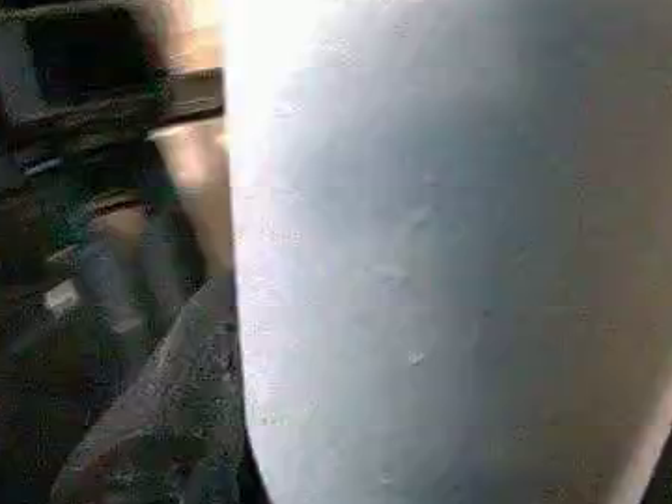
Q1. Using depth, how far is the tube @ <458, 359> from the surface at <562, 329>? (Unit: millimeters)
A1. 8 mm

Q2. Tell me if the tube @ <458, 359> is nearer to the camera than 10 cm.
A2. yes

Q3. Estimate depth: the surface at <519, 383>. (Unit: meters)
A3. 0.054 m

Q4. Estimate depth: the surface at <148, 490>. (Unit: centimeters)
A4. 6.1 cm

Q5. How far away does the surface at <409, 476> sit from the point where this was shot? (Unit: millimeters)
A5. 59 mm

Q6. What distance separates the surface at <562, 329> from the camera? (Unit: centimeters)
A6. 5.2 cm

